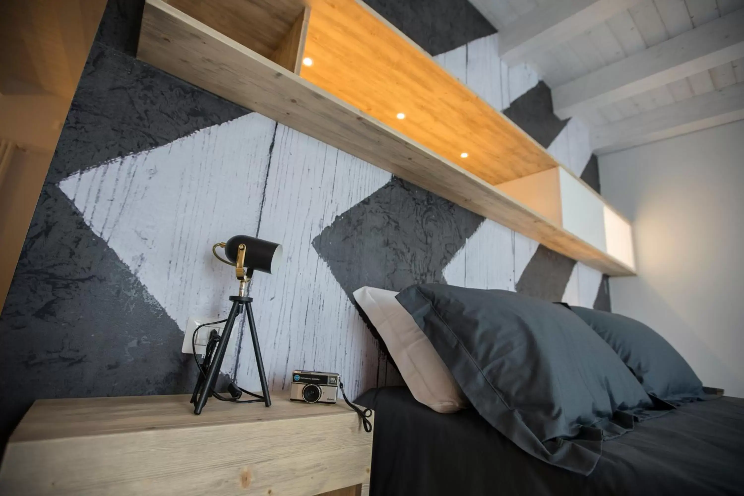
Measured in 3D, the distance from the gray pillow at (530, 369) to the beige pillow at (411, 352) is 32cm.
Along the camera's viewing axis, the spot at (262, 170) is 122cm out.
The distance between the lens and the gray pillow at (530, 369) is 97cm.
